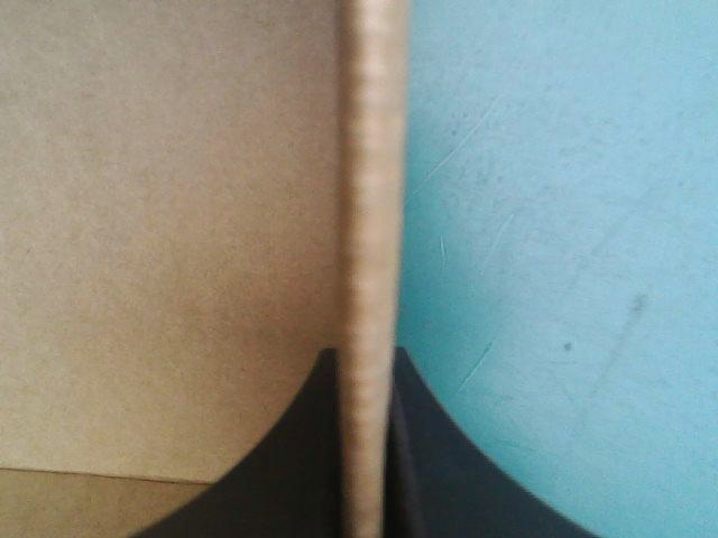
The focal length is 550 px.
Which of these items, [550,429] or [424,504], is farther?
[550,429]

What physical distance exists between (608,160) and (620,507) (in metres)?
0.163

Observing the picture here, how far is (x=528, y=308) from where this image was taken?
0.267 meters

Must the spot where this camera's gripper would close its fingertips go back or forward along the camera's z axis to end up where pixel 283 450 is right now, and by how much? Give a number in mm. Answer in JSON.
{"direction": "back", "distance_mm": 43}

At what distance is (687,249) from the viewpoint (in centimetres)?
25.7

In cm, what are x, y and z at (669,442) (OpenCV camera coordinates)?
(14.5, 9.3, 26.0)

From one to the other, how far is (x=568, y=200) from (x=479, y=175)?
4.3 centimetres

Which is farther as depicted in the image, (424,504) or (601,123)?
(601,123)

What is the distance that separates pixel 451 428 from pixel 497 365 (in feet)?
0.636

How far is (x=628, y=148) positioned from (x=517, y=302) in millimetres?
87

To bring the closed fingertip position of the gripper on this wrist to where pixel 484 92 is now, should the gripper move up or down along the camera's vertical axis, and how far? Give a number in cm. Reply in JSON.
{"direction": "up", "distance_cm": 10.4}

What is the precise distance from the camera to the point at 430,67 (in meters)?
0.268

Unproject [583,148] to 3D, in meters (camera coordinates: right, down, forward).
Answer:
(0.106, -0.044, 0.261)

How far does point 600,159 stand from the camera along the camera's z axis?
0.854 ft

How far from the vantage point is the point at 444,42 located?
26.6 centimetres

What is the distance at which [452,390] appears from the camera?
27.3cm

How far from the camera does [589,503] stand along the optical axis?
265 millimetres

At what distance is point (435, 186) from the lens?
0.270 meters

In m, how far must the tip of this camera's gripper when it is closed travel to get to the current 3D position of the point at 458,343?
0.158

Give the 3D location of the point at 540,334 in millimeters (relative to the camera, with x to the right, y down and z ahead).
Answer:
(87, 44, 266)

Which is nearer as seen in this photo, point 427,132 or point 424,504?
point 424,504

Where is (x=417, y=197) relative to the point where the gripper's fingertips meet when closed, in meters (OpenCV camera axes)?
(0.028, -0.054, 0.149)

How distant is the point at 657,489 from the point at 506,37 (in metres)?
0.223

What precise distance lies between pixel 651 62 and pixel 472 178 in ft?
0.311

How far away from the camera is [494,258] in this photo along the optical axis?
268mm
